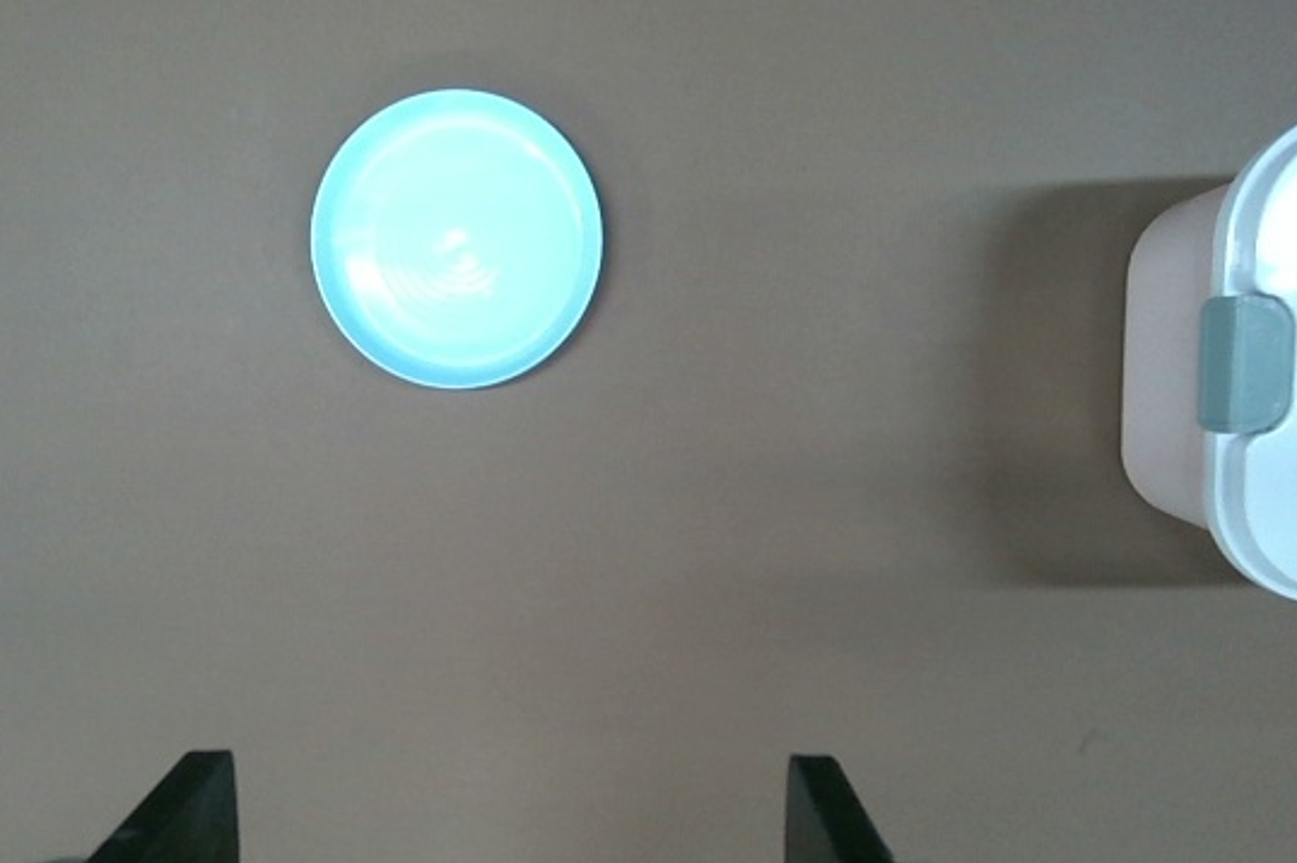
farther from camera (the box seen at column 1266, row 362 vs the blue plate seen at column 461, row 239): the blue plate
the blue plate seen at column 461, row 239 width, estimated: 19 centimetres
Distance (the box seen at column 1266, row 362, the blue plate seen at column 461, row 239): 44 centimetres
